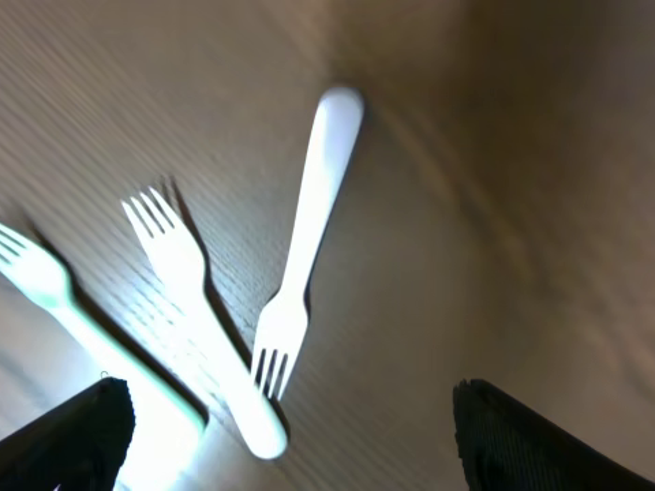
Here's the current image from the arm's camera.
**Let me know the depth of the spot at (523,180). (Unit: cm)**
23 centimeters

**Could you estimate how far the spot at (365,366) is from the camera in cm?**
25 centimeters

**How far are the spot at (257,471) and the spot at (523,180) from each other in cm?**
22 centimeters

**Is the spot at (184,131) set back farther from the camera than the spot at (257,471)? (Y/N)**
N

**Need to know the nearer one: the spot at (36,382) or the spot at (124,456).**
the spot at (124,456)

